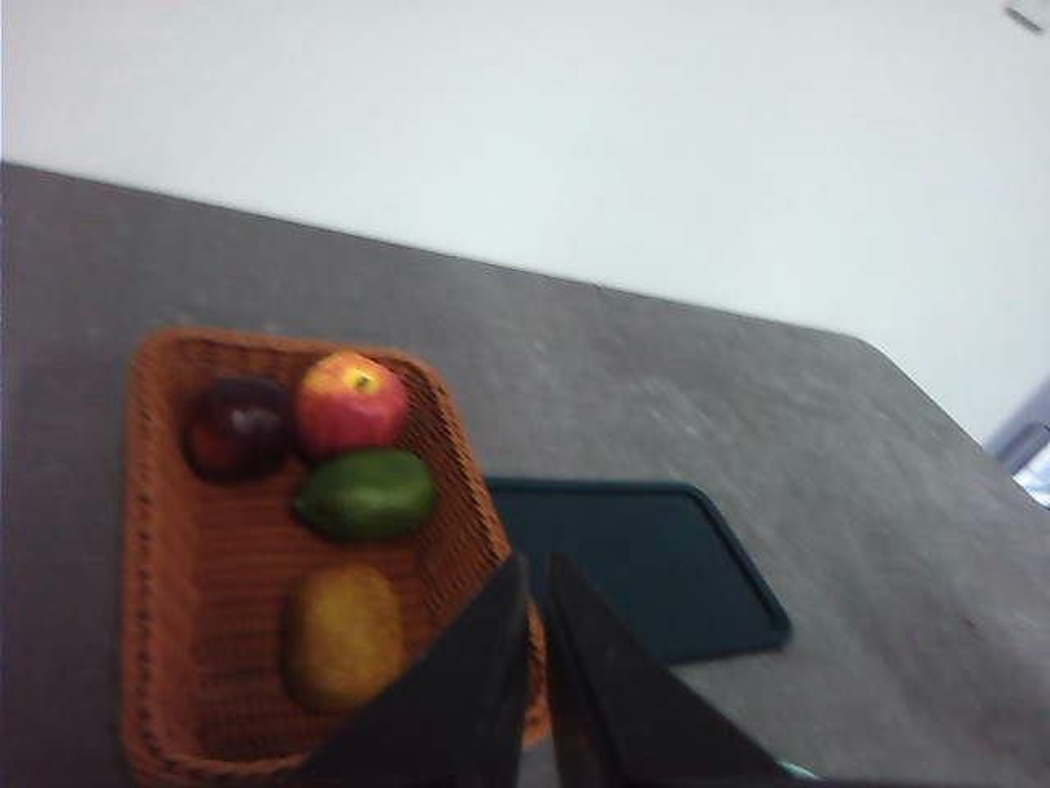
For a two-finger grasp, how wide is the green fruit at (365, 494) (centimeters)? Approximately 5.3cm
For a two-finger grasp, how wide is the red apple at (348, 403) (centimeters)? Approximately 7.1cm
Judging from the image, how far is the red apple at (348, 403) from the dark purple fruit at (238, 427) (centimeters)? Approximately 6.4cm
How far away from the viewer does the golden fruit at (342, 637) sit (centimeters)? Approximately 35.3cm
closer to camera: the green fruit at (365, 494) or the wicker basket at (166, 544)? The wicker basket
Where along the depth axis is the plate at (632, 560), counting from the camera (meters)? Approximately 0.559m
